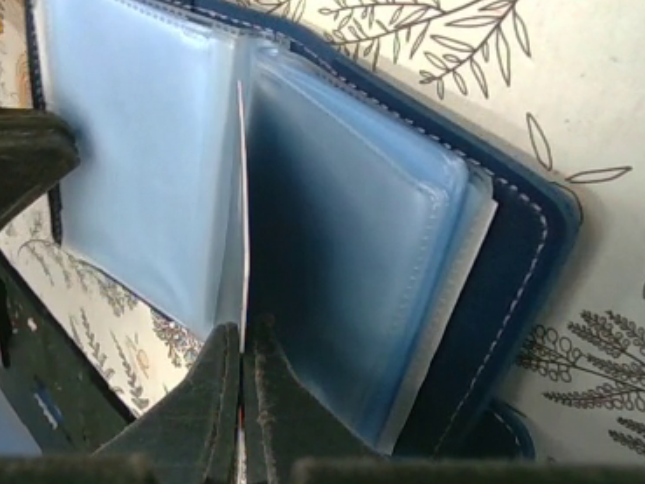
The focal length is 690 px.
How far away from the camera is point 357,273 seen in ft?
0.437

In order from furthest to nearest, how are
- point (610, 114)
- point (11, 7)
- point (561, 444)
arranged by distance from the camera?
1. point (11, 7)
2. point (561, 444)
3. point (610, 114)

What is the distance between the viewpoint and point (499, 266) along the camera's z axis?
11.6cm

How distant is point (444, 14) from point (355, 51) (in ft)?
0.074

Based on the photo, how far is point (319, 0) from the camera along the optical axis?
0.141 m

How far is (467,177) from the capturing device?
0.112 metres

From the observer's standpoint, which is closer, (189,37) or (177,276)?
(189,37)

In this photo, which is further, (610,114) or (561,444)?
(561,444)

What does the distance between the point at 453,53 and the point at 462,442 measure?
74 millimetres

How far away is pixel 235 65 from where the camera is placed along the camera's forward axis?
0.142 meters

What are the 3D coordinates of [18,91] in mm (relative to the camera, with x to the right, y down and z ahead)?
(-133, -66, 287)

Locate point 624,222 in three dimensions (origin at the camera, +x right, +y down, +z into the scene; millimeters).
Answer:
(45, -3, 107)

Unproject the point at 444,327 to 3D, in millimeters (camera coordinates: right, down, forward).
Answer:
(22, 16, 128)

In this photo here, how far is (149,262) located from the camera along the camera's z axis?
0.198 m

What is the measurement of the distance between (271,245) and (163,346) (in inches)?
4.31

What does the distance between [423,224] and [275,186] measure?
0.041 metres

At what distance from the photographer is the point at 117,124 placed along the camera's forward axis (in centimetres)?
17.7

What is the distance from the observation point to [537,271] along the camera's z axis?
0.112m

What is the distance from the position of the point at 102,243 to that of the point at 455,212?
0.130m

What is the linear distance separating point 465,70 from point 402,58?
1.4 cm

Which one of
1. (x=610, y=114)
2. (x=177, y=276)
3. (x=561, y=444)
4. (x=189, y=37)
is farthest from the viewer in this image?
(x=177, y=276)

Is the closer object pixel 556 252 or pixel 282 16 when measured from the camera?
pixel 556 252

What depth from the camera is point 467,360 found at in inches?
5.02
